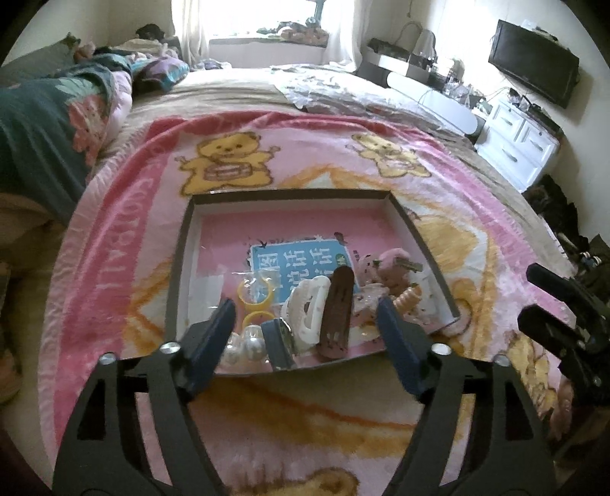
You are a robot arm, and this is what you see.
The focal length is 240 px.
Question: How far off is the spot at pixel 321,135 from whoever took this picture?
Answer: 20.8 inches

Question: How far is the spot at pixel 229,102 located from the spot at pixel 437,182?
Answer: 27.6 inches

Question: Please give distance of the spot at pixel 183,138 from the spot at pixel 321,135.
Answer: 12.8 inches

Question: Camera distance of the spot at pixel 436,242?
Answer: 13.7 inches

Question: What's the distance between the spot at pixel 436,242 and the spot at pixel 314,179?
Answer: 9.4 inches

Question: Is the separation between the spot at pixel 437,182 and the camera under 31 inches?
Answer: yes

